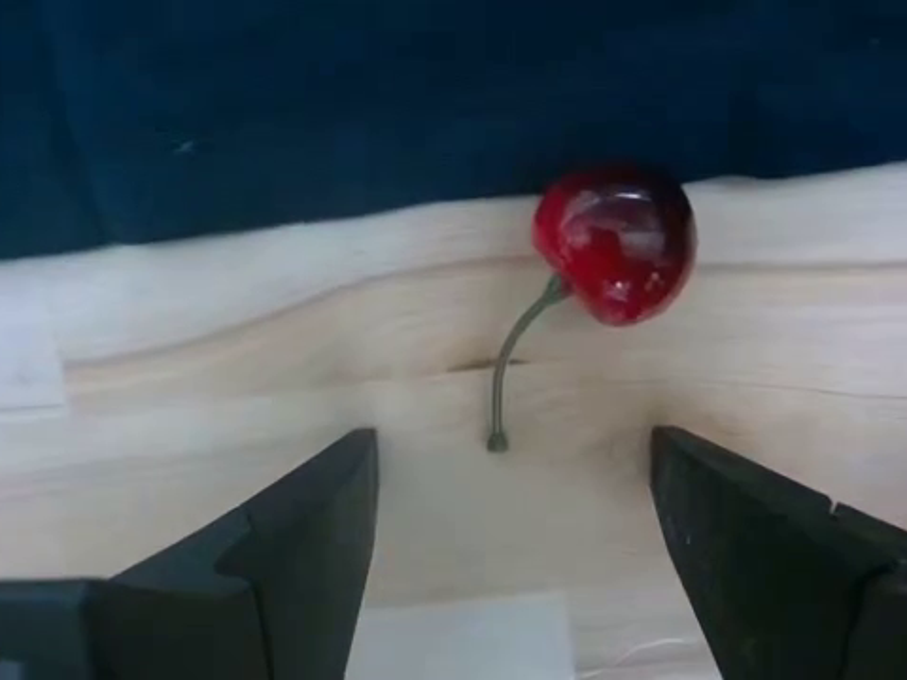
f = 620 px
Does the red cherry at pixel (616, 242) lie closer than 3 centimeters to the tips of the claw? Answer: No.
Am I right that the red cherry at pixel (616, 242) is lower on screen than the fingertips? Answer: No.
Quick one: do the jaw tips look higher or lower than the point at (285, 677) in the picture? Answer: In the picture, the jaw tips appear higher than the point at (285, 677).
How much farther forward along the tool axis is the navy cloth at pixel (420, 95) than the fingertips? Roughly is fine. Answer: 1 centimeter.
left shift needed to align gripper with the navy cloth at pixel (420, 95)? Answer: Yes.
